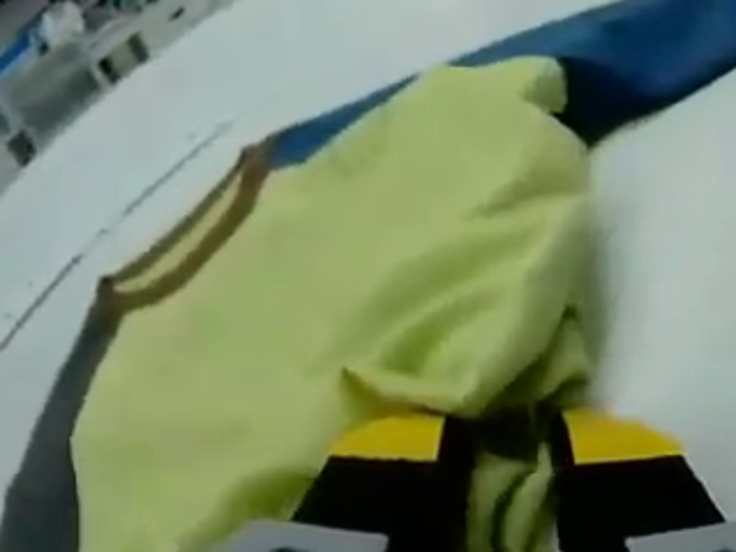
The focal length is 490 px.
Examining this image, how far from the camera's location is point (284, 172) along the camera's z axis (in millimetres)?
258

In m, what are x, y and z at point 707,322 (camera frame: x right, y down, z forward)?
(0.092, 0.016, 0.113)

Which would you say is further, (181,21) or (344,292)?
(181,21)

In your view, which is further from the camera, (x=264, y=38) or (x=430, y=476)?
(x=264, y=38)

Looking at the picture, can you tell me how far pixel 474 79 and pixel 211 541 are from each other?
0.175m

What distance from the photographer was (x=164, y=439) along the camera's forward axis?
168 millimetres

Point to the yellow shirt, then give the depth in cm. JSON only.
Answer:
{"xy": [356, 308], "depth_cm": 13.7}

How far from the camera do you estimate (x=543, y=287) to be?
0.111 m

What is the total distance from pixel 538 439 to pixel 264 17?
64.7cm

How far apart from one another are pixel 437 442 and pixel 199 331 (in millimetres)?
136

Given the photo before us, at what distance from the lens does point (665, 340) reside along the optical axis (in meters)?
0.116

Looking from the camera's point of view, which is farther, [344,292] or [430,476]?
[344,292]

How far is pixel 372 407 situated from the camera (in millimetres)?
119

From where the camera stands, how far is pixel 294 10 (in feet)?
1.803

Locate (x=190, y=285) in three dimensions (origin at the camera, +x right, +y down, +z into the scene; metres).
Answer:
(-0.088, 0.007, 0.229)

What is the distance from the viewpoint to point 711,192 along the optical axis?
0.448 feet

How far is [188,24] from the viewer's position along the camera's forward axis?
1.934 meters

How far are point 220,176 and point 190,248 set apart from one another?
7.1 centimetres
